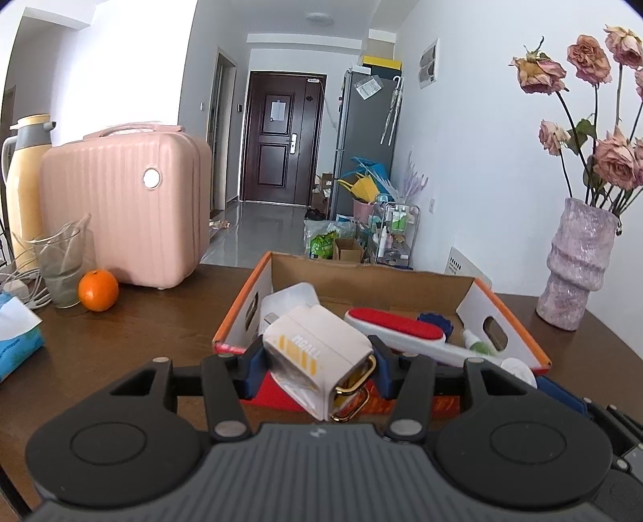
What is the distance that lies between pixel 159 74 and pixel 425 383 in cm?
294.4

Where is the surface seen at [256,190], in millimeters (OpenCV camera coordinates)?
(-998, -1226, 4589)

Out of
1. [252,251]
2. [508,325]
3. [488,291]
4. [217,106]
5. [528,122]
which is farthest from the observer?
[217,106]

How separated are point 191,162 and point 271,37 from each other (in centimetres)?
446.1

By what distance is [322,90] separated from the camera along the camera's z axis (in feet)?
13.069

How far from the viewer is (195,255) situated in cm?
44.1

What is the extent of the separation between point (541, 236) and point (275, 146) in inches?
165.44

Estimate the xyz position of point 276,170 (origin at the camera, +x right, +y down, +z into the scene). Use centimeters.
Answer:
(-66.5, -151.1, 446.5)

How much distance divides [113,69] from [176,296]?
2.988m

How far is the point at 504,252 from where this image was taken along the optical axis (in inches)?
38.60

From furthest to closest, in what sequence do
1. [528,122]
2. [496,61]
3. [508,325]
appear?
[496,61], [528,122], [508,325]

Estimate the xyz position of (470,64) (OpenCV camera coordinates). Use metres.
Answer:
(0.788, -1.064, 1.155)

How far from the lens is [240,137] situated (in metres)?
4.195

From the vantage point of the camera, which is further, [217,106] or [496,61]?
[217,106]

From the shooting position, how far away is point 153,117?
83.41 inches

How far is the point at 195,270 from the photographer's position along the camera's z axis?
50.1cm

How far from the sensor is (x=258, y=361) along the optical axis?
116mm

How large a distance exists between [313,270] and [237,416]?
1.230 feet

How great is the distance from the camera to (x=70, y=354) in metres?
0.252

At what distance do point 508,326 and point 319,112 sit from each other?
14.827 ft

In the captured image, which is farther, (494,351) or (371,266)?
(371,266)

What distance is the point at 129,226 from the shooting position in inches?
14.31

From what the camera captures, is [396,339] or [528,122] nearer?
[396,339]
